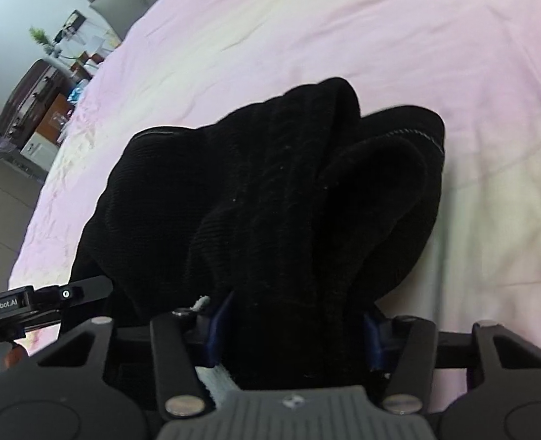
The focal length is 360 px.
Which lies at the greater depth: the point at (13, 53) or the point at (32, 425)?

The point at (13, 53)

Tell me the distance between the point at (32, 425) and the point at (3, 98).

About 10.7 feet

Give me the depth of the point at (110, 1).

About 4.1 feet

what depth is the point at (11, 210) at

About 9.4 feet

